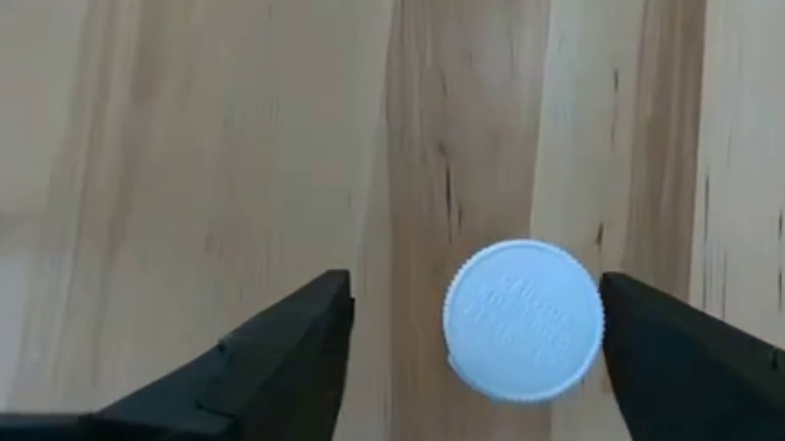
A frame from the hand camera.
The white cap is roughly 2.5 cm across.
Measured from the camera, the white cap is 9.4 cm away.
